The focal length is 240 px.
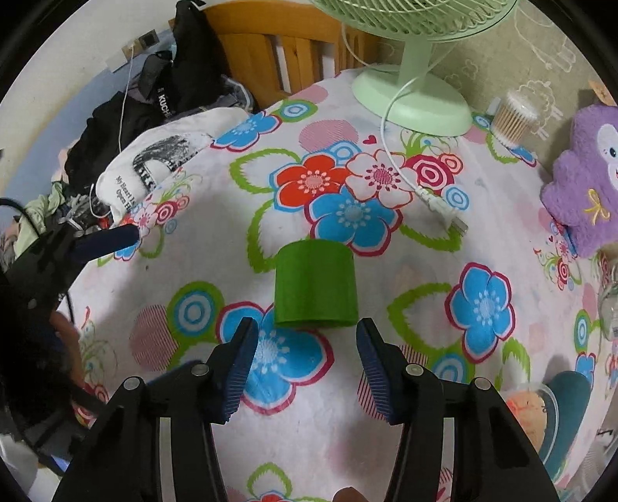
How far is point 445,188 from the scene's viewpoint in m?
0.202

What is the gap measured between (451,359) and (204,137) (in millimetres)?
528

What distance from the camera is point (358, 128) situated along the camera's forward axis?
239 millimetres

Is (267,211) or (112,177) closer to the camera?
(267,211)

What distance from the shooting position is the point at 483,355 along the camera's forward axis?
14.0 cm

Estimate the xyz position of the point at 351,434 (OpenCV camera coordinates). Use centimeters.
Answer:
(3.0, 12.7, 12.9)

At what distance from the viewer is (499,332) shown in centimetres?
14.4

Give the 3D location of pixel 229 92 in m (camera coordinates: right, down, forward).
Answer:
(-0.266, -0.544, 0.655)

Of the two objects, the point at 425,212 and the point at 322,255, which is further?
the point at 425,212

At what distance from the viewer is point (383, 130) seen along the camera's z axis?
0.236m

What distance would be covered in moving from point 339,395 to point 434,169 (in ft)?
0.734

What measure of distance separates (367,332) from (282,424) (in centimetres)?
10.1

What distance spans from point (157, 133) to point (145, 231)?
15.85 inches

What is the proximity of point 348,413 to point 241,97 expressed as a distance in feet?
2.784

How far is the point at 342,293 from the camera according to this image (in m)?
0.128

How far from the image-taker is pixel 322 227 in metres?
0.193

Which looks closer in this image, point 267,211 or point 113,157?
point 267,211

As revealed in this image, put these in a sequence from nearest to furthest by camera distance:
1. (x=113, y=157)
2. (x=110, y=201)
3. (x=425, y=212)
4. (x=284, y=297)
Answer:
(x=284, y=297)
(x=425, y=212)
(x=110, y=201)
(x=113, y=157)

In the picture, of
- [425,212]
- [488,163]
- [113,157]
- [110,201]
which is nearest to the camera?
[425,212]

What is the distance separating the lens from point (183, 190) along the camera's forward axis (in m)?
0.223

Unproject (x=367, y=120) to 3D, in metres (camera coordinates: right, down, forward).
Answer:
(0.069, -0.154, 0.245)

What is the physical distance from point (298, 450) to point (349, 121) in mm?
319

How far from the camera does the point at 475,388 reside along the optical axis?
0.057 metres
